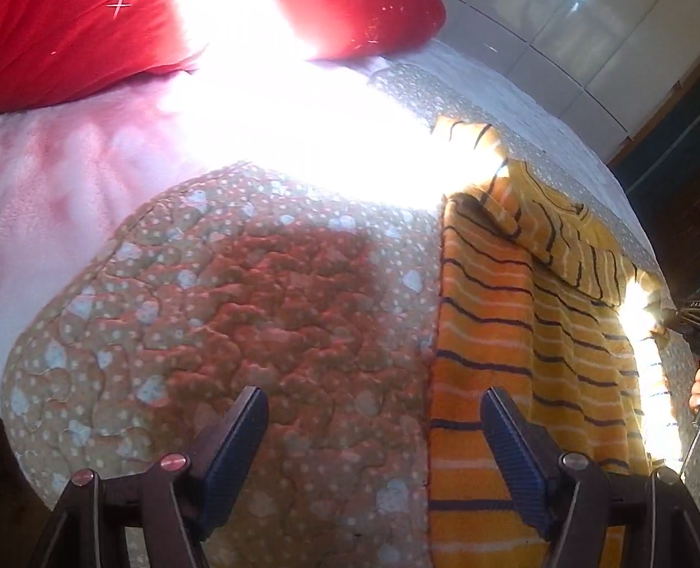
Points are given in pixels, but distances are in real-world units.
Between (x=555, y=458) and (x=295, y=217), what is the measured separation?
19.6cm

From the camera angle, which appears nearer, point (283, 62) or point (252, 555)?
point (252, 555)

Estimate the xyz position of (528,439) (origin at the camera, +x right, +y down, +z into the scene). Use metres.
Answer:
(0.047, 0.041, 0.077)

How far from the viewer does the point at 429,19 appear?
1.999ft

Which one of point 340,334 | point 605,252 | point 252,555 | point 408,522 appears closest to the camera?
point 252,555

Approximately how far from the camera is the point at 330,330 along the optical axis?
182 mm

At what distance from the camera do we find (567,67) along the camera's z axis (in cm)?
145.5

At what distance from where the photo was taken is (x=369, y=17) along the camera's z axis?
0.36 meters

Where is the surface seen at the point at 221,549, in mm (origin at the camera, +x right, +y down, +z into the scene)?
(-56, 109, 106)

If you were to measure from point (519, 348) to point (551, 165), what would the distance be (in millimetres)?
584

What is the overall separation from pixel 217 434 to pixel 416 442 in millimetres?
111

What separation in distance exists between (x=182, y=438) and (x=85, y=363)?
5.4 cm

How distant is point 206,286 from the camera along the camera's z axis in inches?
6.55

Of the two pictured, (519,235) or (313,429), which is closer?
(313,429)

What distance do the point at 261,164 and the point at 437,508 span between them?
0.24 metres

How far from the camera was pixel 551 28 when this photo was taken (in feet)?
4.40

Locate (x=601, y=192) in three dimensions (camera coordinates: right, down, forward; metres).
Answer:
(0.703, -0.270, 0.770)

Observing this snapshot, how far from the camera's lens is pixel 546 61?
1.49m

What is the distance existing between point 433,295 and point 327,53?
36.1 cm

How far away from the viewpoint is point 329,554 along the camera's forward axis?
0.377ft

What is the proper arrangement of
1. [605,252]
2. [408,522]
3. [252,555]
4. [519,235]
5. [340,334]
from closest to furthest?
1. [252,555]
2. [408,522]
3. [340,334]
4. [519,235]
5. [605,252]

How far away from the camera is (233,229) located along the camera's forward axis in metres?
0.20

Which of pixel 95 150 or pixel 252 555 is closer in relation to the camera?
pixel 252 555
